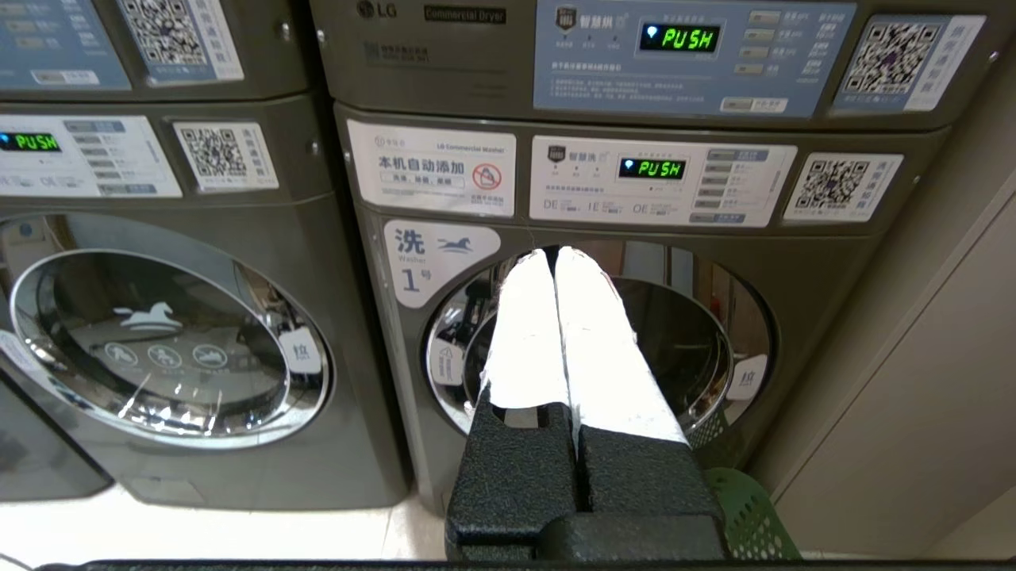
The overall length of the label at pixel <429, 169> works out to 189 mm.
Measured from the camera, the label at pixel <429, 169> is 592 mm away.
